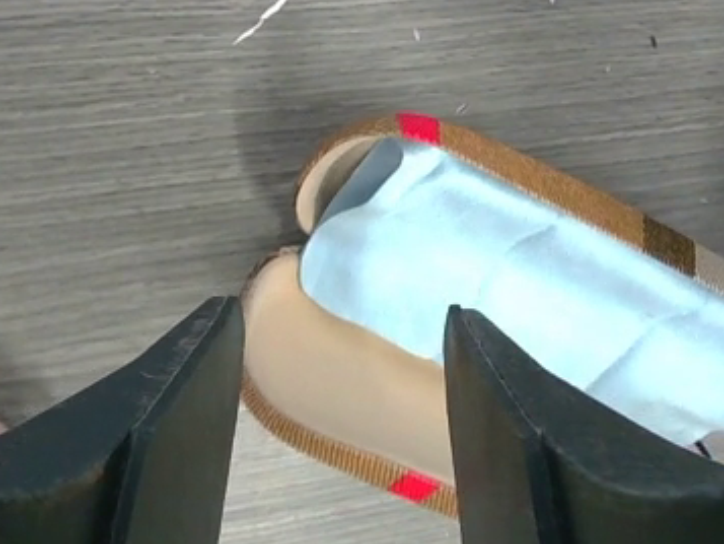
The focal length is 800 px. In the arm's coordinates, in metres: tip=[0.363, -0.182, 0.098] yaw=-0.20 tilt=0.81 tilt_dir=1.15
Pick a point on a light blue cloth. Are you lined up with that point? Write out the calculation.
Light blue cloth: pixel (424, 234)
Going straight down, the gripper lands at: (288, 266)
Error right in the image ~ 0.033 m
Error up in the image ~ 0.010 m
Image right, in the arm's axes = (cos(yaw), sin(yaw)) = (cos(-0.20), sin(-0.20)) = (0.980, -0.199)
Image up, in the arm's axes = (-sin(yaw), cos(yaw)) = (0.199, 0.980)
Move = error right * image right + error up * image up = 0.033 * (0.980, -0.199) + 0.010 * (0.199, 0.980) = (0.034, 0.003) m
Goal = tip + move = (0.363, -0.182) + (0.034, 0.003) = (0.397, -0.179) m
Length of the move = sqrt(0.034**2 + 0.003**2) = 0.034 m
Lined up (within 0.02 m)? 0.034 >= 0.02, so no
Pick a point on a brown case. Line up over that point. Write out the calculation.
Brown case: pixel (331, 386)
Going straight down, the gripper lands at: (288, 266)
Error right in the image ~ 0.009 m
Error up in the image ~ -0.028 m
Image right, in the arm's axes = (cos(yaw), sin(yaw)) = (cos(-0.20), sin(-0.20)) = (0.980, -0.199)
Image up, in the arm's axes = (-sin(yaw), cos(yaw)) = (0.199, 0.980)
Move = error right * image right + error up * image up = 0.009 * (0.980, -0.199) + (-0.028) * (0.199, 0.980) = (0.003, -0.029) m
Goal = tip + move = (0.363, -0.182) + (0.003, -0.029) = (0.366, -0.211) m
Length of the move = sqrt(0.003**2 + (-0.029)**2) = 0.029 m
Lined up already (within 0.02 m)? 0.029 >= 0.02, so no
